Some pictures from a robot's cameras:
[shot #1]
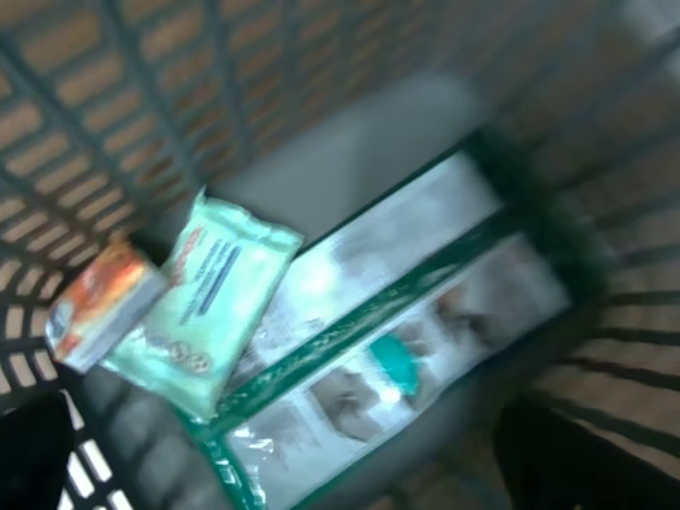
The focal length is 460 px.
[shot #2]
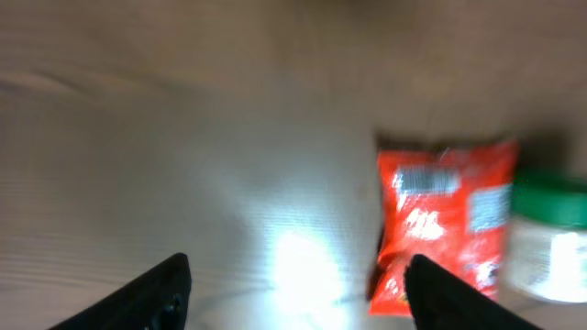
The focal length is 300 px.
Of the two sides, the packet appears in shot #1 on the left.
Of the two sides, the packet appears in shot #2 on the right.
